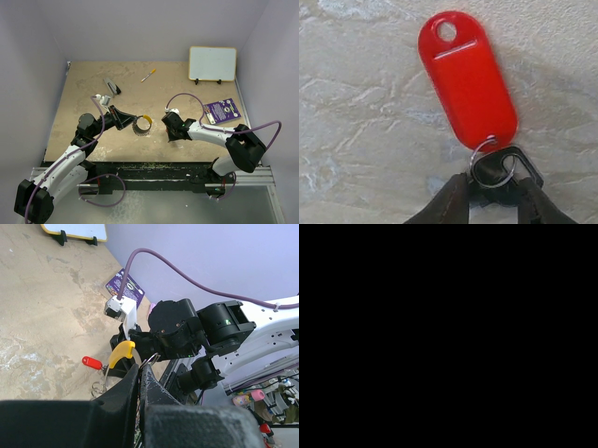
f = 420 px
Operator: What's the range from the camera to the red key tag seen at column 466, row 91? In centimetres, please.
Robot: 13.5 centimetres.
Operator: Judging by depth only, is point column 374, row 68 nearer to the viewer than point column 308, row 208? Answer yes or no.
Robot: Yes.
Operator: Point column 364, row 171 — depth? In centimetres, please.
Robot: 15.6 centimetres.
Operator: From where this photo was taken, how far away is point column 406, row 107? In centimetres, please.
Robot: 14.5 centimetres.
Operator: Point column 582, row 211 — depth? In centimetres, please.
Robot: 15.2 centimetres.
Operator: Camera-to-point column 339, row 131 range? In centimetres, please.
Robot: 15.1 centimetres.
